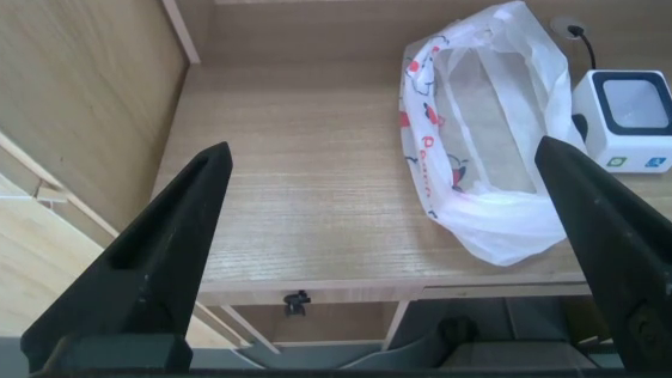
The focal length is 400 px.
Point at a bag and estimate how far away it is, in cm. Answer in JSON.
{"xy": [483, 127], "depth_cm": 51.8}
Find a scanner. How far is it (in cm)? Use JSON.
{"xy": [633, 121], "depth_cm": 45.2}
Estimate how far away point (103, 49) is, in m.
0.411
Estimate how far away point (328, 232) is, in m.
0.441
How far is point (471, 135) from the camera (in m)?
0.511
